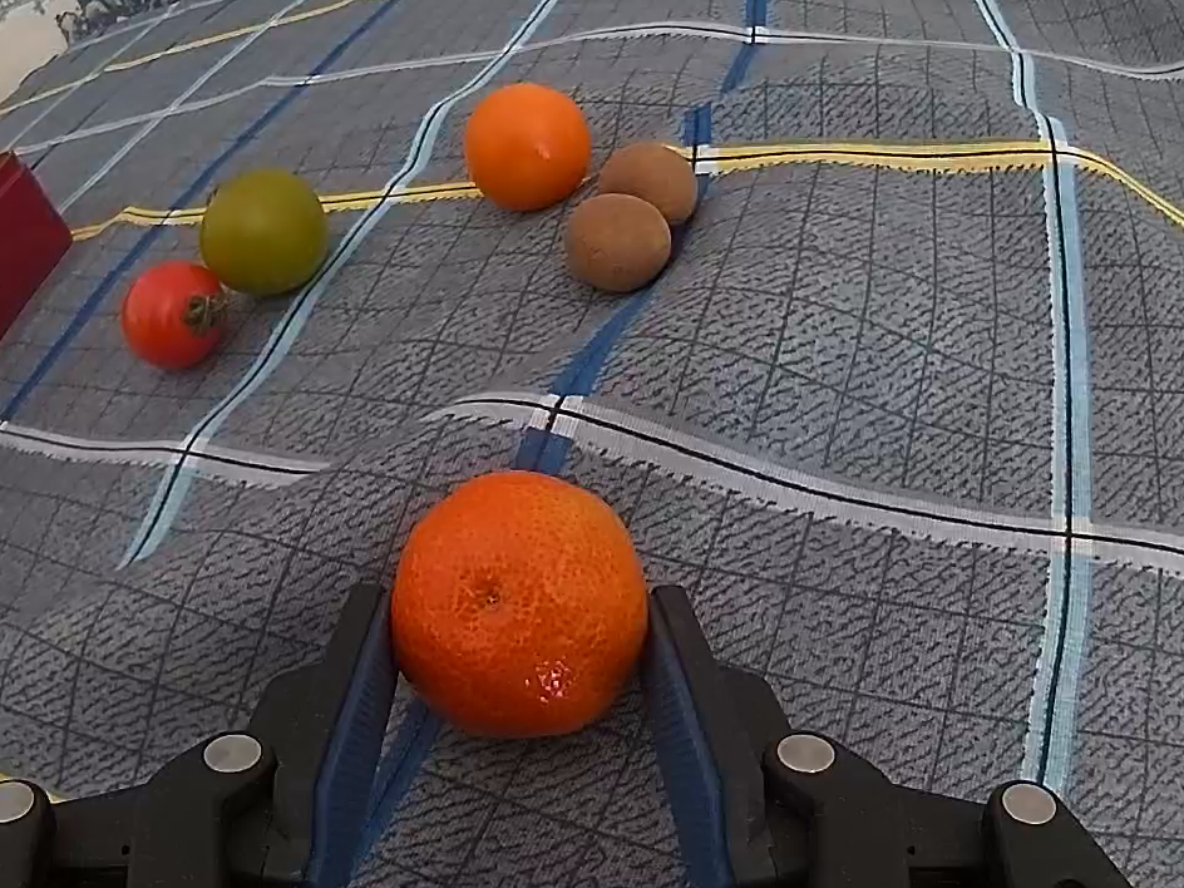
1. If someone accidentally deleted half the image and the red tomato at (172, 316) survived, which half went, left or right?
A: right
B: left
A
2. Which of the orange at (521, 605) or the green tomato at (262, 236) leaves more empty space between itself and the bottom of the image?
A: the orange
B: the green tomato
B
3. To have a horizontal scan of the image reach the orange at (521, 605) before the green tomato at (262, 236), should it begin at the left or right edge?
A: right
B: left
A
4. Of the statements the orange at (521, 605) is nearer or the green tomato at (262, 236) is nearer, regarding closeness to the lens, which one is an error?
A: the orange is nearer
B: the green tomato is nearer
B
5. Would the orange at (521, 605) need a longer hook than the red tomato at (172, 316) to pull it in to the camera?
A: no
B: yes
A
6. In pixel coordinates with the origin at the top-left and y increasing downward, which has the larger y value: the orange at (521, 605) or the green tomato at (262, 236)?
A: the orange
B: the green tomato
A
